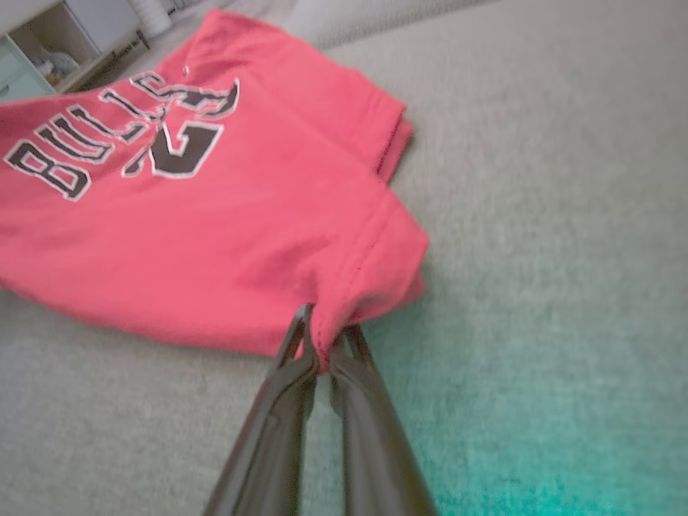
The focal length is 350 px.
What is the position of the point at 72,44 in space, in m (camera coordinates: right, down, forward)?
(-1.652, -1.311, 2.090)

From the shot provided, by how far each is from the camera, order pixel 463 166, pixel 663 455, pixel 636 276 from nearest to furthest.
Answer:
pixel 663 455 < pixel 636 276 < pixel 463 166

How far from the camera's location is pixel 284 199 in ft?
0.495

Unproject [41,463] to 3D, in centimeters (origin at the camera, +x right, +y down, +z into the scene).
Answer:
(-11.6, 7.8, 11.8)

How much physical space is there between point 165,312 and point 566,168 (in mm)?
151

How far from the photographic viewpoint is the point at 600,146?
129mm

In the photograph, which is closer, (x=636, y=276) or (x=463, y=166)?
(x=636, y=276)

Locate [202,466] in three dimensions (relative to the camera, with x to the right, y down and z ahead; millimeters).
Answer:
(-43, 64, 100)

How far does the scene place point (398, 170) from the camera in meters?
0.154

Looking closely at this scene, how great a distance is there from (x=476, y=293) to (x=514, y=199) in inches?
1.55

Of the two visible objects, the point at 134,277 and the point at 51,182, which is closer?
the point at 134,277

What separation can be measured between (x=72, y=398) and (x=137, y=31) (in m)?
3.098

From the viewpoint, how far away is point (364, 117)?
0.576ft

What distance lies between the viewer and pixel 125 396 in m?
0.124

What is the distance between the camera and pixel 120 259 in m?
0.154

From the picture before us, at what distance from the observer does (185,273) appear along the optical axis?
0.140 m

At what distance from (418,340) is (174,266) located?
10.3 centimetres

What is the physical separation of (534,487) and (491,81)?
0.170 metres

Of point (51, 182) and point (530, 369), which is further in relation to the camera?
point (51, 182)

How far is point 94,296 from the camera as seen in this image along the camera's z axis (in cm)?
14.0

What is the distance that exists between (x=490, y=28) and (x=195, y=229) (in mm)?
205

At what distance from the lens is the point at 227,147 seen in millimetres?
196

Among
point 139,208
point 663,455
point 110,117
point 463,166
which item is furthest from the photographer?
point 110,117
